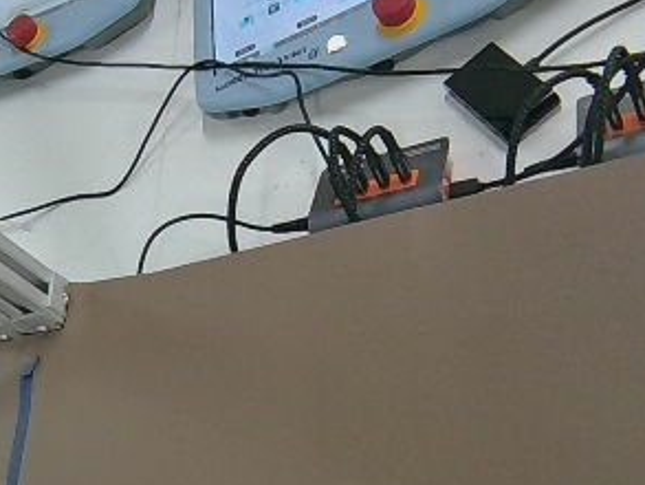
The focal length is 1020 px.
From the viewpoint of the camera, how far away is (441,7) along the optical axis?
736 millimetres

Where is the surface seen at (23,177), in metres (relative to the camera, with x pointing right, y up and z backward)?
(-0.273, 0.061, -0.913)

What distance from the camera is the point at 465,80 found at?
720 mm

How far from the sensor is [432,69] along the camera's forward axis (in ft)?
2.471

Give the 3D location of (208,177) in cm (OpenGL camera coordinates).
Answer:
(-9.0, 5.1, -80.5)

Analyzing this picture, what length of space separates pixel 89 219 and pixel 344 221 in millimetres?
270

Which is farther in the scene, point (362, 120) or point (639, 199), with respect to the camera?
point (362, 120)

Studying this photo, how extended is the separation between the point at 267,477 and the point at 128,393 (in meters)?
0.115

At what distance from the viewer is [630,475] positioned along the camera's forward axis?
1.489ft

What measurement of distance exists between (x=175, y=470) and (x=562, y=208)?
246mm

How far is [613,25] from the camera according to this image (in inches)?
27.72

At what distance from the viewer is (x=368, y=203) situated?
67.6cm

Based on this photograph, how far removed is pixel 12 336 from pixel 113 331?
78 mm

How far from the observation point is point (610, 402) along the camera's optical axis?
1.554 feet

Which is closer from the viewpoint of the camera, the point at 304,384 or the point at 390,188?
the point at 304,384

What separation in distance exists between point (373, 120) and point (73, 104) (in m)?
0.318

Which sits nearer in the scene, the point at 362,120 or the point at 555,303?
the point at 555,303

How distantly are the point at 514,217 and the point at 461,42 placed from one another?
241mm

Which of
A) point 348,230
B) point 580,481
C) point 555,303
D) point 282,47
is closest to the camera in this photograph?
point 580,481

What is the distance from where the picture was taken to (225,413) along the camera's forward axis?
55.9 cm

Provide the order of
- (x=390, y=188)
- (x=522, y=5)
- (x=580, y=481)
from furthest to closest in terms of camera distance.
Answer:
(x=522, y=5)
(x=390, y=188)
(x=580, y=481)

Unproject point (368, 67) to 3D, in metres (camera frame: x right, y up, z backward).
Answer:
(0.031, 0.124, -0.754)

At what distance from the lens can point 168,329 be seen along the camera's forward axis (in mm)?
606
